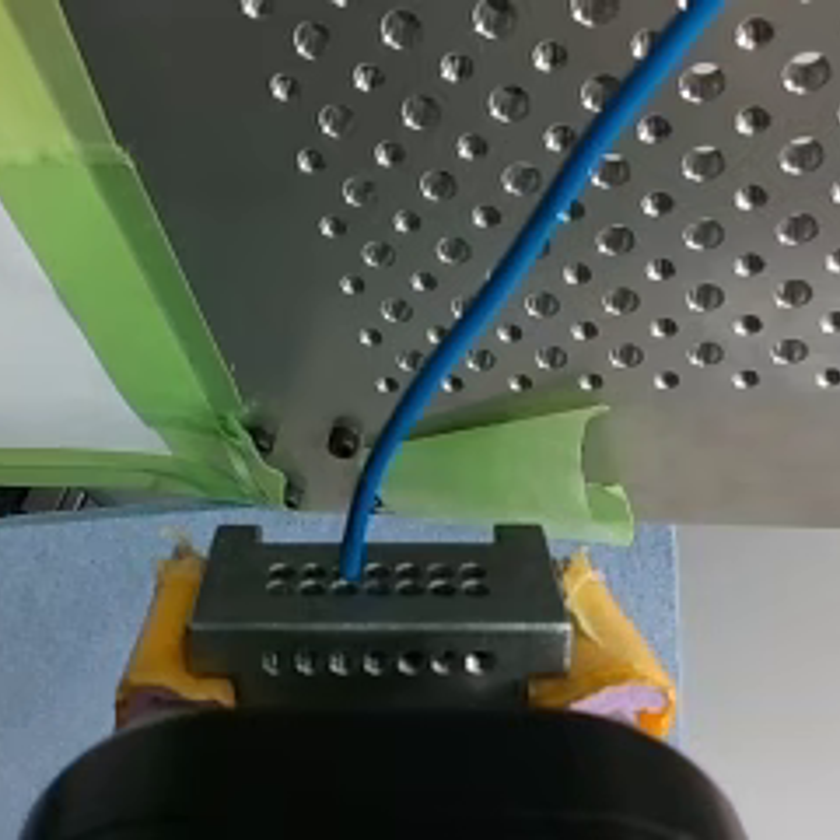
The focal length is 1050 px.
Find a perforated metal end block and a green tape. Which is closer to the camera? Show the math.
Perforated metal end block: at (439, 635), depth: about 11.1 cm
Green tape: at (498, 470), depth: about 32.5 cm
Comparison: 11.1 < 32.5
Closer: perforated metal end block
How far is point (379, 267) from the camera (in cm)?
28.1
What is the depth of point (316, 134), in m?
0.251
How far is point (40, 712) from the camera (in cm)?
48.9
